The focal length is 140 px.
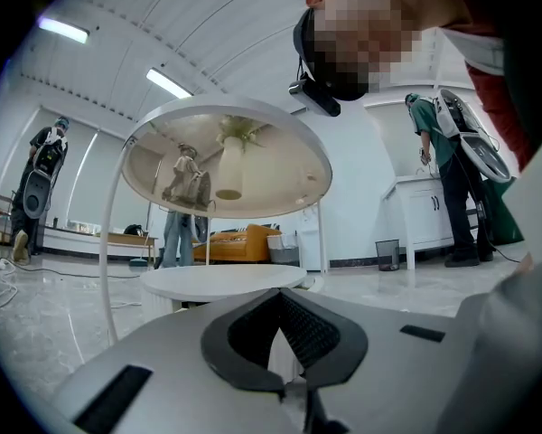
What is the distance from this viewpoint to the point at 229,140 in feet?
0.74

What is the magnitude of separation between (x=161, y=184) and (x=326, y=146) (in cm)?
214.4

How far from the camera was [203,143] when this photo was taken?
0.734 ft

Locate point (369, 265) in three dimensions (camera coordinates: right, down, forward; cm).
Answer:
(116.9, 57.0, 132.9)

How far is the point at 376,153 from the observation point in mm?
1463

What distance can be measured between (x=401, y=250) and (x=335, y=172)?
1.31 metres

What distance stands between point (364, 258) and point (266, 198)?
1537mm

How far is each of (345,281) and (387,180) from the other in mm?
1407

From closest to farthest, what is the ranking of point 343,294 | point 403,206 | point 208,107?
point 208,107 → point 343,294 → point 403,206

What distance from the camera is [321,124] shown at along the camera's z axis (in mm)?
1958

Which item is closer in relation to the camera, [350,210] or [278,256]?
[278,256]

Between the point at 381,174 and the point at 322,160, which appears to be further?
the point at 381,174

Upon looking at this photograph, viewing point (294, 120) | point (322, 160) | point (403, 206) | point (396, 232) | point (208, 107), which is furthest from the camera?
point (396, 232)

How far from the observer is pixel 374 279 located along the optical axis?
769 mm

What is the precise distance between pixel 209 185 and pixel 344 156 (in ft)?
6.35

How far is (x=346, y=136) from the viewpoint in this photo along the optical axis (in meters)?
1.71

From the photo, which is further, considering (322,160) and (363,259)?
(363,259)

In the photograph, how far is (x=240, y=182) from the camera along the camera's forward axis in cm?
38.7

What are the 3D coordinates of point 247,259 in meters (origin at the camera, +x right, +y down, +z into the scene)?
(-0.243, 0.448, 1.373)

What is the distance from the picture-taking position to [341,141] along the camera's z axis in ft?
5.73

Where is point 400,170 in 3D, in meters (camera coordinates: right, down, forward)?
(1.811, -0.677, 1.408)

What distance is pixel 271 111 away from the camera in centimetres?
16.0

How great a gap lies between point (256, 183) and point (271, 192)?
0.07m
